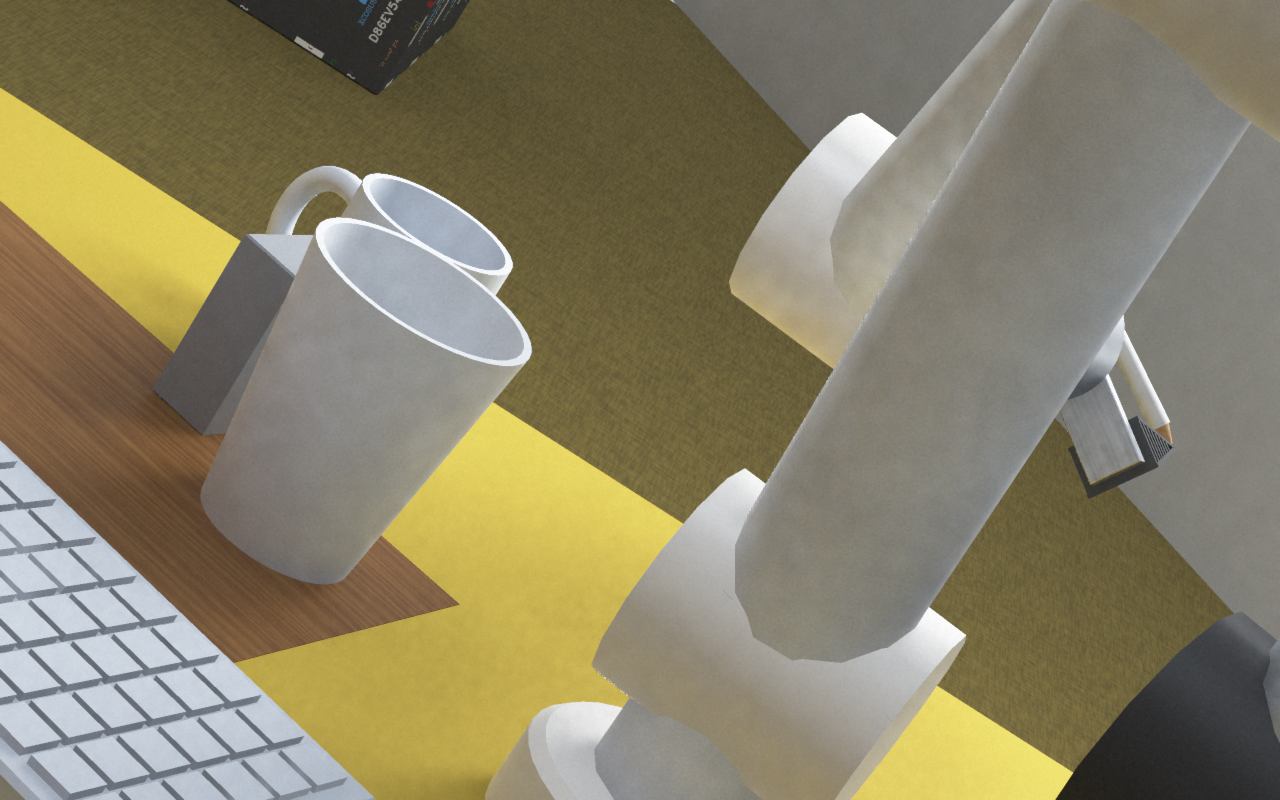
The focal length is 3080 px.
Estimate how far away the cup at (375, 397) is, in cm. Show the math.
Actual size ≈ 12.4 cm
Opposite edges: (295, 578), (439, 255)
Apparent size = √((439 - 295)² + (578 - 255)²) = 354 px
Depth = focal length · actual size / apparent size = 3080 · 12.4 / 354 = 107.9 cm
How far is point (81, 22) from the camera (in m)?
3.603
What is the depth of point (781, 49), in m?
5.206
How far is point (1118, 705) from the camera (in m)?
3.608
